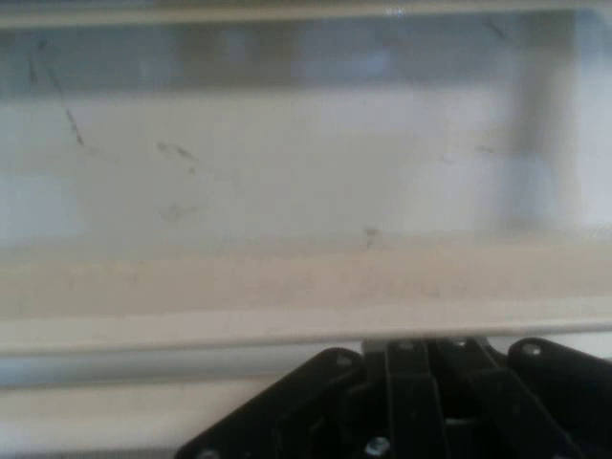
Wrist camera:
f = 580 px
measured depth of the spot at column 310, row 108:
33.6 cm
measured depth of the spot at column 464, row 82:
34.1 cm
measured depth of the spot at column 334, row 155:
32.9 cm
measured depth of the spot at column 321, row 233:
31.8 cm
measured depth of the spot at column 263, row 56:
34.5 cm
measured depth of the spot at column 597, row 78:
34.2 cm
